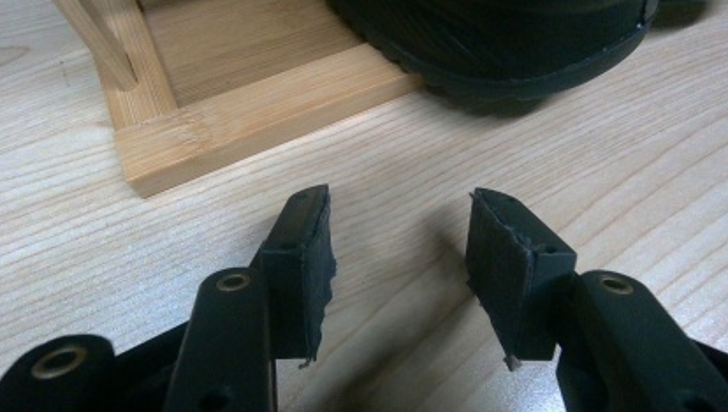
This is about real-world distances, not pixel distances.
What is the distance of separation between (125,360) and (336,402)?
50 mm

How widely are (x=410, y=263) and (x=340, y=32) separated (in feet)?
0.306

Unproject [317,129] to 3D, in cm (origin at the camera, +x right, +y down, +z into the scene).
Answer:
(-1.6, -2.6, 13.0)

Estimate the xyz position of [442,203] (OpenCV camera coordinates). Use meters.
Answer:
(0.024, -0.001, 0.119)

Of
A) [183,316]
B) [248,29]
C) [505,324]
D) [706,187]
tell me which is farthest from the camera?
[248,29]

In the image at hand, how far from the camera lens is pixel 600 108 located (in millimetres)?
139

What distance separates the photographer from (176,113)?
0.120m

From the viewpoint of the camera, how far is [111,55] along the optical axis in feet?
0.384

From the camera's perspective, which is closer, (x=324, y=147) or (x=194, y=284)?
(x=194, y=284)

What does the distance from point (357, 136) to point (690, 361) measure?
103mm

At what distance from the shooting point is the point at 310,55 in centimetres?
14.1

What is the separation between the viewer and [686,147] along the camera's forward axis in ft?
0.430

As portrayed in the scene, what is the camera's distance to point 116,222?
0.374 feet

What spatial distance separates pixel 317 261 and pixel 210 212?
54 millimetres

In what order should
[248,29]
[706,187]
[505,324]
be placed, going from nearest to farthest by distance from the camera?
[505,324], [706,187], [248,29]

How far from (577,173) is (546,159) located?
0.011 m

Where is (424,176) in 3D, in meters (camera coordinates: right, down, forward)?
(0.020, -0.009, 0.123)

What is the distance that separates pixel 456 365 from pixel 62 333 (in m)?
0.103

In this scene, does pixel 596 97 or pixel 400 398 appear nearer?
pixel 400 398

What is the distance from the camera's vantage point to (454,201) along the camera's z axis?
119 mm

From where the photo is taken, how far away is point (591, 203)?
0.393 feet

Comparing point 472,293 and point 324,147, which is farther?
point 324,147

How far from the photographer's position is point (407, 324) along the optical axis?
0.101 metres
